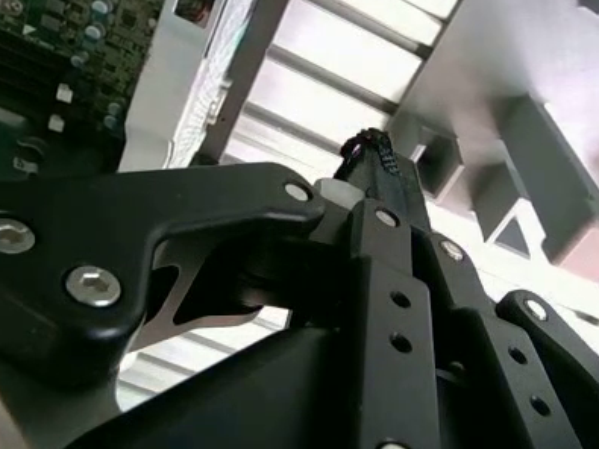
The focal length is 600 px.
<question>Are the camera and the spot at <237, 339> less than 10 in apart? Yes or no?</question>
<answer>No</answer>
<question>Please compute the straight-line distance between the spot at <320, 348> and the spot at <284, 79>. [inches] Answer in a sentence.</question>
<answer>My estimate is 11.6 in.</answer>
<question>Note to self: check how much farther the spot at <523, 305> is from the camera than the spot at <530, 396>. [inches] Answer in a sentence.</question>
<answer>The gap is 1.2 in.</answer>
<question>Say the depth of the spot at <284, 79>. [inches] Tell me briefly.</question>
<answer>Roughly 14.3 in from the viewpoint.</answer>
<question>Which is nearer to the camera, would you say: the spot at <106, 166> or the spot at <320, 348>? Tell me briefly.</question>
<answer>The spot at <320, 348>, it seems.</answer>
<question>Estimate the true distance between the spot at <105, 167> and the spot at <530, 396>. [inches] Tell me briefly.</question>
<answer>Roughly 12.6 in.</answer>
<question>i need the depth for the spot at <105, 167>
[inches] Answer in a sentence.</question>
<answer>It's roughly 14.3 in from the lens.</answer>
